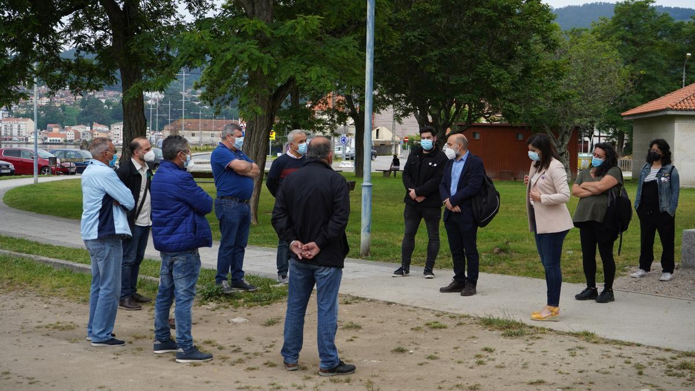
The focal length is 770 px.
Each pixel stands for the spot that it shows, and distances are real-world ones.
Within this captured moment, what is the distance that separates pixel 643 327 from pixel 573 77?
3991 centimetres

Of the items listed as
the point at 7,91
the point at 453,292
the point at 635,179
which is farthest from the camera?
the point at 635,179

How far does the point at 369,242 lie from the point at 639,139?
33.5 metres

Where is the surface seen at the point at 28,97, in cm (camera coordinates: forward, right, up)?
(2045, -846, 261)

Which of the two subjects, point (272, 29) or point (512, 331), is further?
point (272, 29)

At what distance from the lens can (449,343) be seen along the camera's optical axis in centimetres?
665

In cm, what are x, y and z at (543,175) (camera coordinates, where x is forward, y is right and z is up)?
(757, 192, 20)

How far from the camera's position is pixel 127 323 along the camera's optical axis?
7.52 metres

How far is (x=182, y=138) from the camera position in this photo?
249 inches

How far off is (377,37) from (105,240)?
12.5 meters

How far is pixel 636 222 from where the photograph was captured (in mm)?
18078

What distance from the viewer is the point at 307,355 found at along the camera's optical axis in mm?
6332

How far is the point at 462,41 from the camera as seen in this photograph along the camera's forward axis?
2862 cm

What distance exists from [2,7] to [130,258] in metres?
11.6

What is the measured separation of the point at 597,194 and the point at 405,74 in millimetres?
21424

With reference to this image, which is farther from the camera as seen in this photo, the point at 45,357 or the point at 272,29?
the point at 272,29

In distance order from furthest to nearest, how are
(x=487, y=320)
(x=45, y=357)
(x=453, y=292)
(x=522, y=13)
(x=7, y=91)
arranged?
(x=522, y=13), (x=7, y=91), (x=453, y=292), (x=487, y=320), (x=45, y=357)

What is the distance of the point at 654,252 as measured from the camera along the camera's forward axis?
1261 cm

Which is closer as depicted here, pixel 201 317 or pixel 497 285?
pixel 201 317

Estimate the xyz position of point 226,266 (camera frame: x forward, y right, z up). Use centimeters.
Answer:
(856, -134, -78)

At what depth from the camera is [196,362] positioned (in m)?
6.06

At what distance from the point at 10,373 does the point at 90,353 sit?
0.78m

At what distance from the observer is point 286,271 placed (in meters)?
9.42
